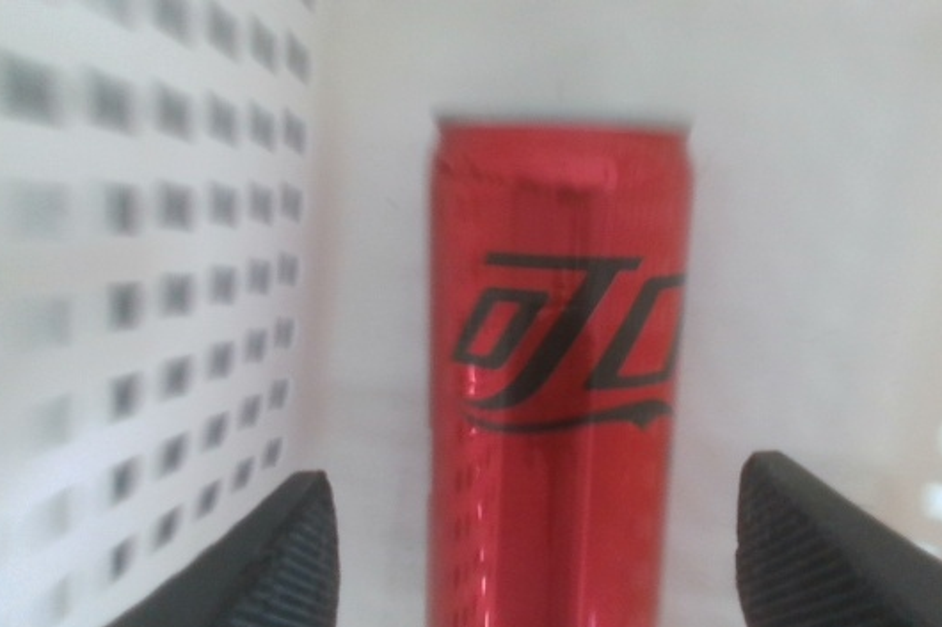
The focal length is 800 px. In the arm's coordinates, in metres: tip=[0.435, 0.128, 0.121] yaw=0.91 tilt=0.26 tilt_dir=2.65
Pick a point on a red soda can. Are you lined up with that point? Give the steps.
Red soda can: at (558, 372)
Where the gripper would land: (547, 445)
Gap right in the picture ≈ 0.003 m
Gap up in the picture ≈ 0.015 m
Picture right, in the arm's axes = (cos(yaw), sin(yaw)) = (cos(0.91), sin(0.91)) = (0.614, 0.790)
Picture up, in the arm's axes = (-sin(yaw), cos(yaw)) = (-0.790, 0.614)
Move = gap right × picture right + gap up × picture up = 0.003 × (0.614, 0.790) + 0.015 × (-0.790, 0.614) = (-0.010, 0.012) m
Goal = tip + move = (0.435, 0.128) + (-0.010, 0.012) = (0.425, 0.140) m
Distance to move = √((-0.010)² + 0.012²) = 0.016 m
Lined up (within 0.02 m)? 0.016 < 0.02, so yes
